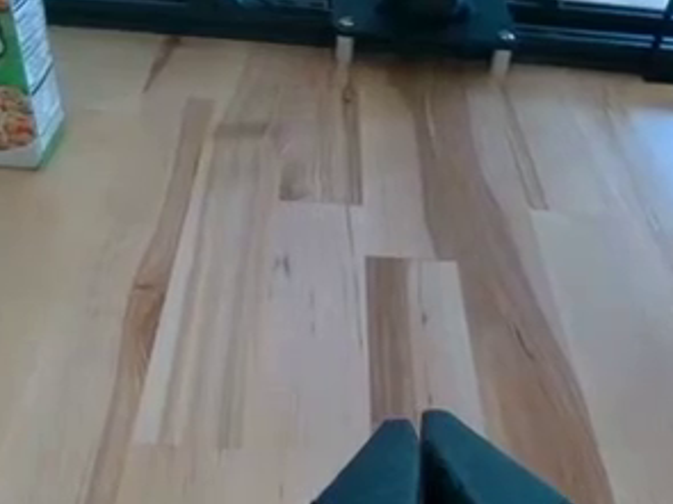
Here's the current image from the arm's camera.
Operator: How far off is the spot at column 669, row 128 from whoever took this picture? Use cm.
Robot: 47.7 centimetres
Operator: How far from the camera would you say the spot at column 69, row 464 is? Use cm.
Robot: 25.5 centimetres
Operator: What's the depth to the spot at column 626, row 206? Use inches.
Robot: 15.9 inches
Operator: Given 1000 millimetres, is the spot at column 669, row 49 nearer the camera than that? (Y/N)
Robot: Y
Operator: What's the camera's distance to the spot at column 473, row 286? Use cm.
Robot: 34.5 centimetres
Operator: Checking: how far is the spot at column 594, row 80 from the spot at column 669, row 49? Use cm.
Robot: 6.1 centimetres
